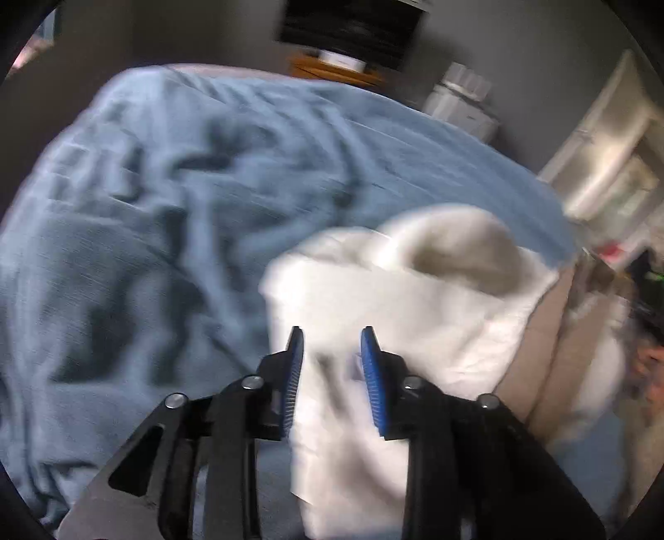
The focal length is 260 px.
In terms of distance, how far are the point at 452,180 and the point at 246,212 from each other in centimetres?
41.5

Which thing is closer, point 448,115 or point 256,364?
point 256,364

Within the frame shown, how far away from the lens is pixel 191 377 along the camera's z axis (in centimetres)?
17.4

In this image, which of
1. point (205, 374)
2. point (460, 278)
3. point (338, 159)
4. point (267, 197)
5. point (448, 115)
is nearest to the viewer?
point (205, 374)

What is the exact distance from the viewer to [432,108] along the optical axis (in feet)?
4.13

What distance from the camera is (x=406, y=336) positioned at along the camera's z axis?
174 mm

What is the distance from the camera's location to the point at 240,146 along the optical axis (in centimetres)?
33.1

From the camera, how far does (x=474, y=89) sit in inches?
42.98

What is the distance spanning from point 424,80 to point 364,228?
1.47 metres

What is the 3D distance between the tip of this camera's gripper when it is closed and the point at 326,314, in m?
0.06

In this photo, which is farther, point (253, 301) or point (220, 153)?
point (220, 153)

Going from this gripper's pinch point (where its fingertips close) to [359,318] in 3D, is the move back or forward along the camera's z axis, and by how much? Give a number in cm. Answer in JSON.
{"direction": "forward", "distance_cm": 5.2}

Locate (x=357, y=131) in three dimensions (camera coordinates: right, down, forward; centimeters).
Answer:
(5.3, -27.4, 44.1)

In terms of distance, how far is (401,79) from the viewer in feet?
3.83

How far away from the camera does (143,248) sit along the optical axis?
0.21 metres

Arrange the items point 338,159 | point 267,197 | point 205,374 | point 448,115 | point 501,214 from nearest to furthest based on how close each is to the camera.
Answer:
1. point 205,374
2. point 267,197
3. point 338,159
4. point 501,214
5. point 448,115

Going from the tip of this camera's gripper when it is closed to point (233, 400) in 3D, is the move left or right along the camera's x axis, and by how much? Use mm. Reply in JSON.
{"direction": "left", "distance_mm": 29}

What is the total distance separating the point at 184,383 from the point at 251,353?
70 mm

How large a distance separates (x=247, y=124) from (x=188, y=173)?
0.436 ft

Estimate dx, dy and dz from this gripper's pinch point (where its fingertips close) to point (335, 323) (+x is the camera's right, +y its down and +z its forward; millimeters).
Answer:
(3, 2, 53)

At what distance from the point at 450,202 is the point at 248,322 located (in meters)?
0.40

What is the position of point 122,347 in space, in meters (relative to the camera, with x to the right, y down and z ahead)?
(-0.173, 0.062, 0.152)

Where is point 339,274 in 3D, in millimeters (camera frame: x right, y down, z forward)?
(7, 2, 203)

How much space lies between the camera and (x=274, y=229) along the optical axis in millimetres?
293

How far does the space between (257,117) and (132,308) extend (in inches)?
14.34

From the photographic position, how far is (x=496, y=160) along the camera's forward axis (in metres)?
0.53

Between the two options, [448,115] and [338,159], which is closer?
[338,159]
